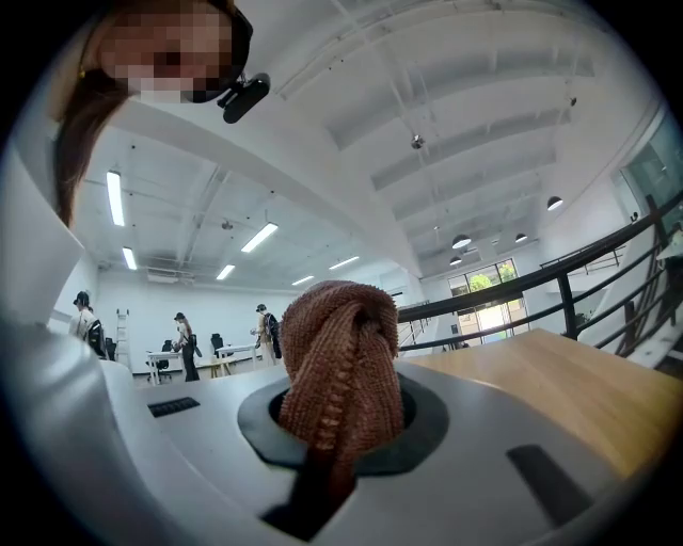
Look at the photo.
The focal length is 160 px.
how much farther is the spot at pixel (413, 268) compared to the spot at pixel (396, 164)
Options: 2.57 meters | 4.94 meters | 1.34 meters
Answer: 2.57 meters
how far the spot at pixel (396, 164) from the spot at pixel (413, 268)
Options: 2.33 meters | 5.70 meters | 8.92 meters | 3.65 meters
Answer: 3.65 meters
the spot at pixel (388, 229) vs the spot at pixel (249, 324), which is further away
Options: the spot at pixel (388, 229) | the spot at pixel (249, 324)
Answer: the spot at pixel (249, 324)
